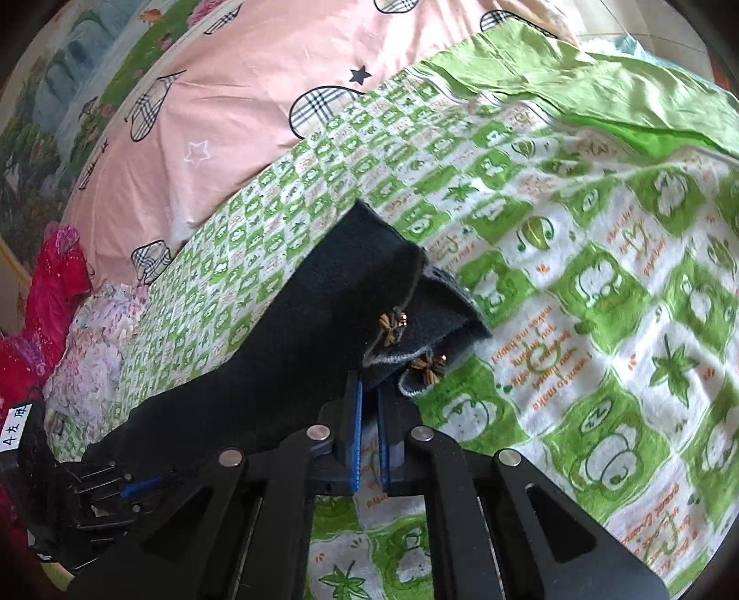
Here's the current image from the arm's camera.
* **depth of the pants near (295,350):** 17.5 centimeters
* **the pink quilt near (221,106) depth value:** 40.9 centimeters
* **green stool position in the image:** not in this picture
